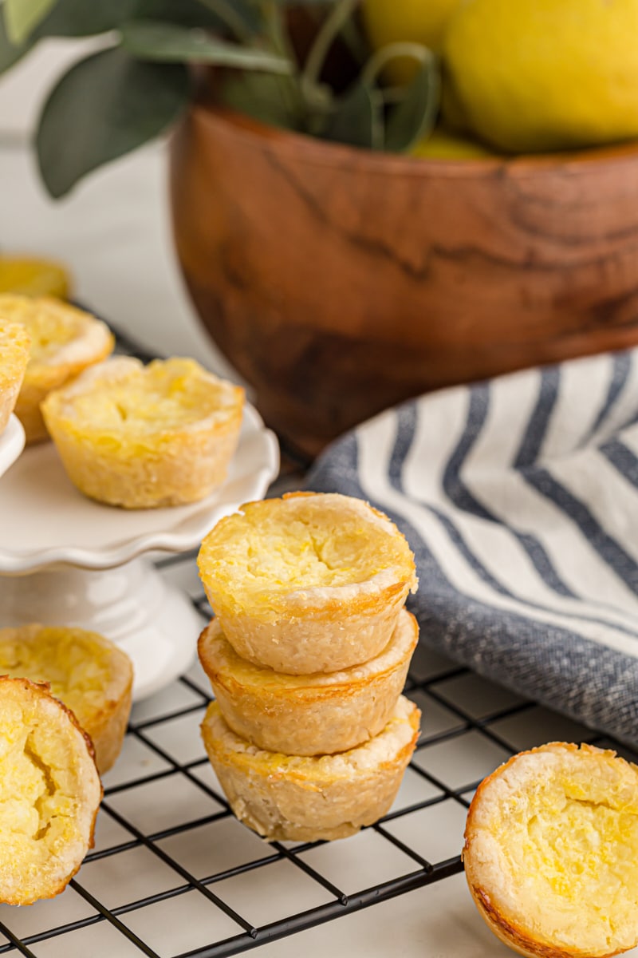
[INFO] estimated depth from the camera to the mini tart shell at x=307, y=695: 45.9 cm
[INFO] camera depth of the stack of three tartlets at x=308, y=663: 46.1 cm
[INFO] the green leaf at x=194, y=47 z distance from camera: 64.0 cm
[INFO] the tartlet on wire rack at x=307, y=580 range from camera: 46.7 cm
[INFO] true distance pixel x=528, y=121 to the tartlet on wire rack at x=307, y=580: 24.1 cm
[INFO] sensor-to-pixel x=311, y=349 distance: 67.8 cm
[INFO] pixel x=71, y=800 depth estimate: 46.8 cm
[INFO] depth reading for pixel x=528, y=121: 64.8 cm
